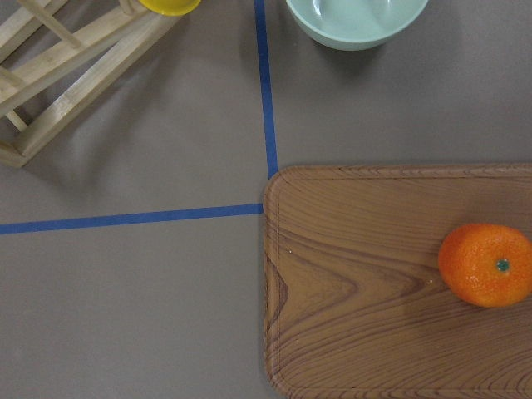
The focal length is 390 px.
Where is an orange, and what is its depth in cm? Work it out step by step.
Location: (485, 259)
Edge pixels: (485, 224), (485, 306)
Size in the image = 306 - 224 = 82 px
Real size ≈ 6.6 cm
Distance = focal length × real size / size in the image = 390 × 6.6 / 82 = 31.4 cm
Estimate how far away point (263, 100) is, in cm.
38.3
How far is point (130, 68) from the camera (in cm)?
38.8
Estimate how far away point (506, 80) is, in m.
0.38
